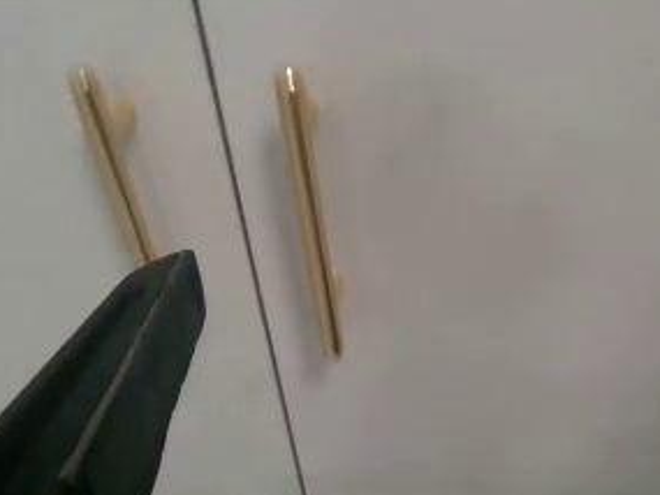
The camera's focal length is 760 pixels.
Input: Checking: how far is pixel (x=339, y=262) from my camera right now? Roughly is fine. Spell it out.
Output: Thirty-eight centimetres.
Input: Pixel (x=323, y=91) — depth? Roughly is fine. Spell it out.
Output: Thirty-two centimetres.
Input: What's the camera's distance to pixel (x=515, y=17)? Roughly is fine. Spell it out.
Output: Twenty-nine centimetres.
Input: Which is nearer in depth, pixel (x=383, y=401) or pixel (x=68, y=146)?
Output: Pixel (x=68, y=146).
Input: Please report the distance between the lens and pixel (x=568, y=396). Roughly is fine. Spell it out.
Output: Forty-two centimetres.
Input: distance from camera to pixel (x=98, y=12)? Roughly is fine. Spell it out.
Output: Thirty-one centimetres.
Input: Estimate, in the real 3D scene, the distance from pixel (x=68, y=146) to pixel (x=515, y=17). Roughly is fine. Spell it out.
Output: Twenty centimetres.
